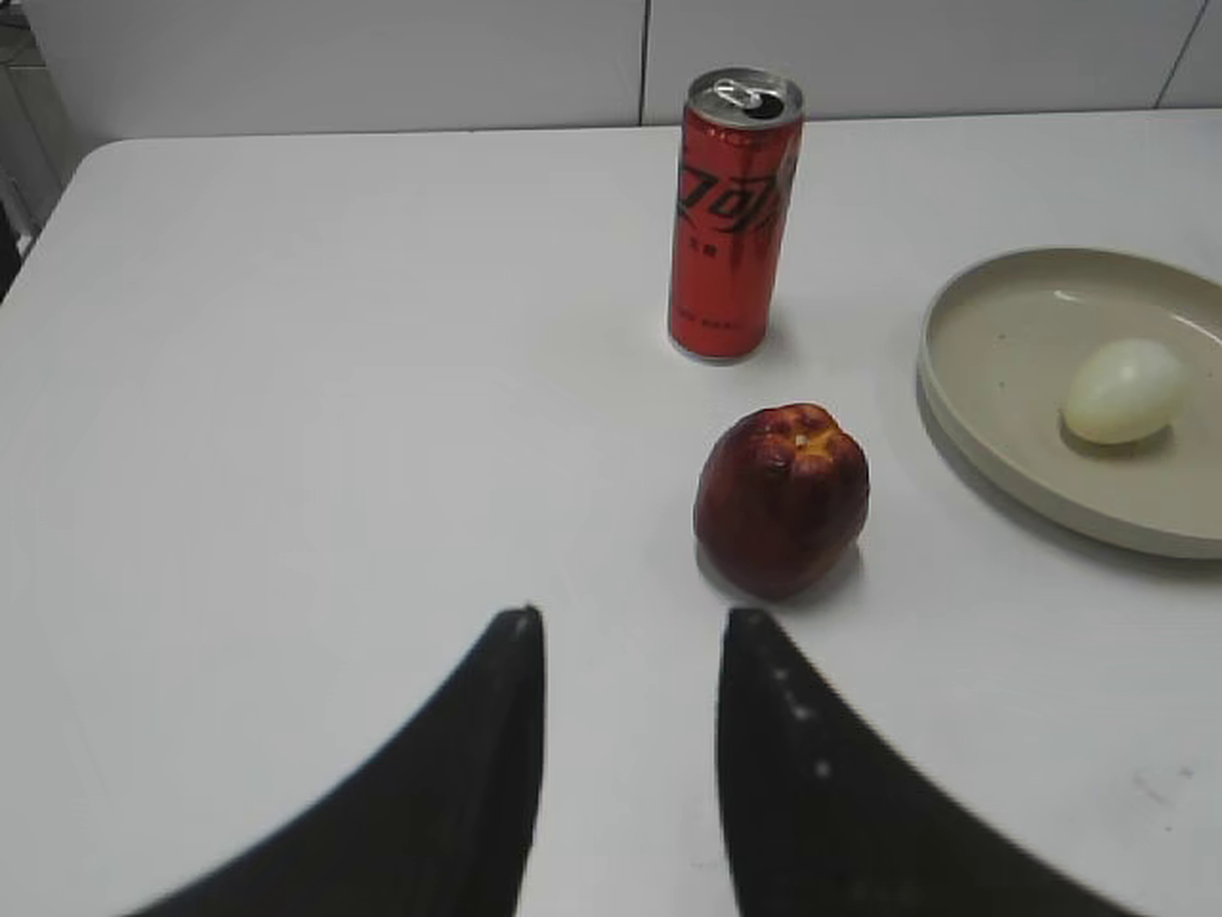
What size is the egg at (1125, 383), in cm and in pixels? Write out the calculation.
Real size ≈ 4.9 cm
Opposite edges: (1117, 446), (1132, 338)
Size in pixels = sqrt((1132 - 1117)^2 + (446 - 338)^2) = 109 px
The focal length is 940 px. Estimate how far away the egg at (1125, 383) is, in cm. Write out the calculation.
Depth = focal length * real size / size in pixels = 940 * 4.9 / 109 = 42.3 cm
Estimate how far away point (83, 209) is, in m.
0.583
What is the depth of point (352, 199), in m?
0.589
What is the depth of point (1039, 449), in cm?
43.2
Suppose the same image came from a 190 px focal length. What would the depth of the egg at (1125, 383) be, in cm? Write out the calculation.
Depth = focal length * real size / size in pixels = 190 * 4.9 / 109 = 8.5 cm
